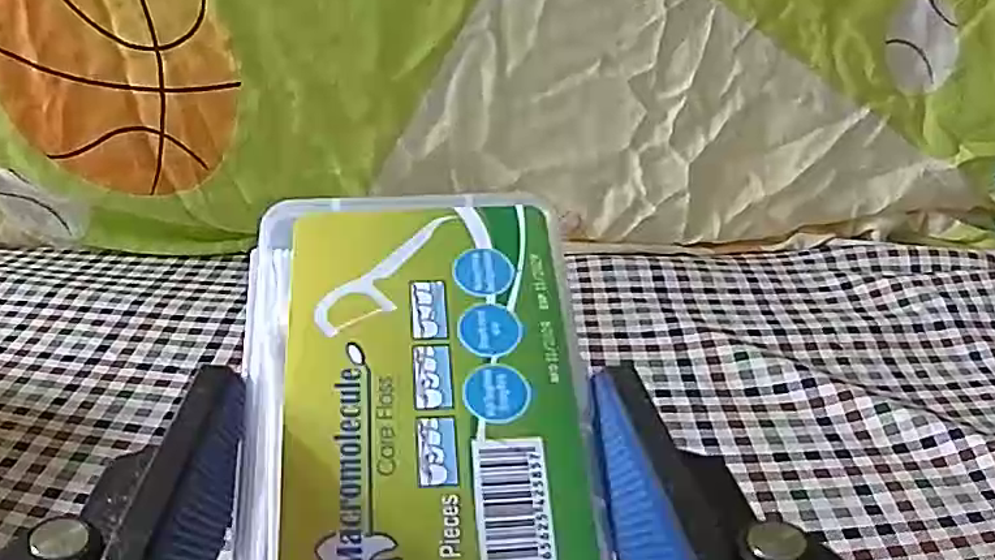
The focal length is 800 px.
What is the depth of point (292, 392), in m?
0.111
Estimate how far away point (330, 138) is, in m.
0.426
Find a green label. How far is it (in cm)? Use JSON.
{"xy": [435, 464], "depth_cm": 10.3}
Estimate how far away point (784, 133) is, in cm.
43.0
